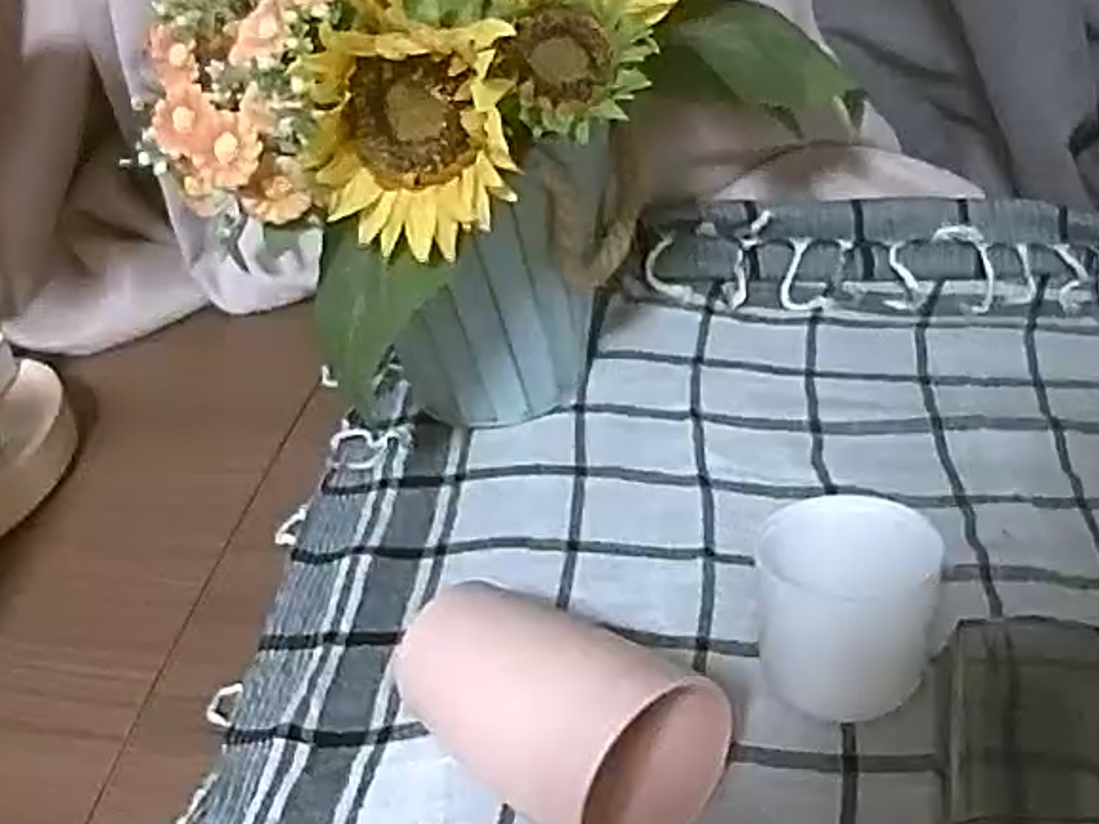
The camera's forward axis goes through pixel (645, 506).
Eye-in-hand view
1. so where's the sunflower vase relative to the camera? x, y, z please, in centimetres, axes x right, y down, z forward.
(-7.0, -9.0, 56.0)
